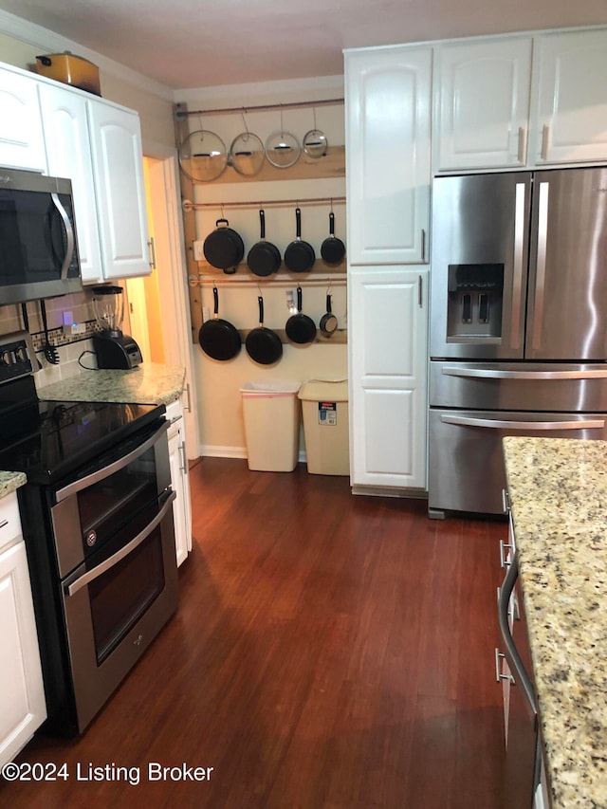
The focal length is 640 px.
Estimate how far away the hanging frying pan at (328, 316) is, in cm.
407.8
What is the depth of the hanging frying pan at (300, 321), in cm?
410.2
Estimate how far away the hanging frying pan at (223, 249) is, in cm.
407.4
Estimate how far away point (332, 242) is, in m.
3.92
